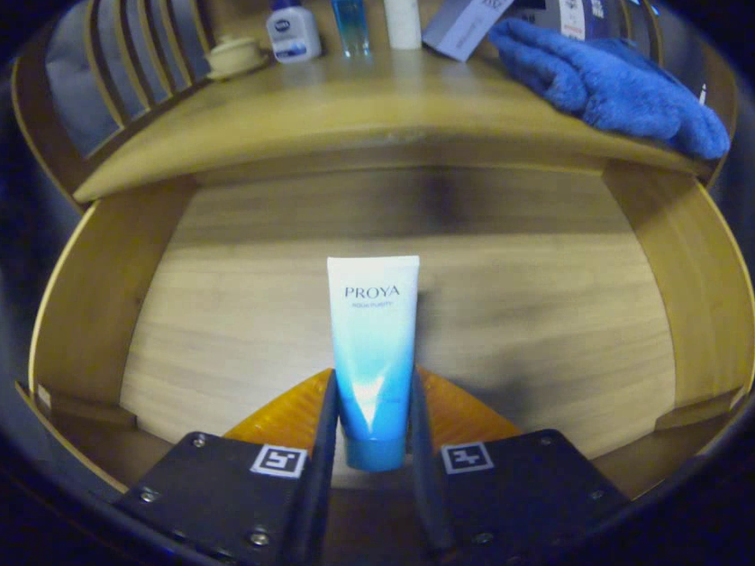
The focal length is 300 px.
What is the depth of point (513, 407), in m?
0.152
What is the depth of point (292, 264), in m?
0.236
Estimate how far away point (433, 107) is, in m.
0.153
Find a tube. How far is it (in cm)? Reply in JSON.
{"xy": [371, 281], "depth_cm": 12.1}
